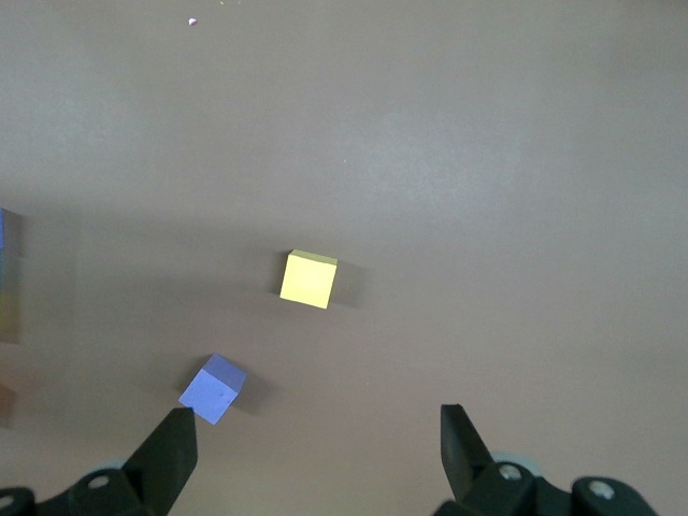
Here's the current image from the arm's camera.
By how much, and which way, is the yellow block off to the side of the gripper? (Unit: cm) Answer: 3.4 centimeters to the left.
whats the distance to the blue cube near 213,389 from the gripper fingers
(Unit: cm) Answer: ~44.9 centimeters.
Along the gripper's pointing direction, would the yellow block lie beyond a 80 centimeters advance? Yes or no? Answer: No.
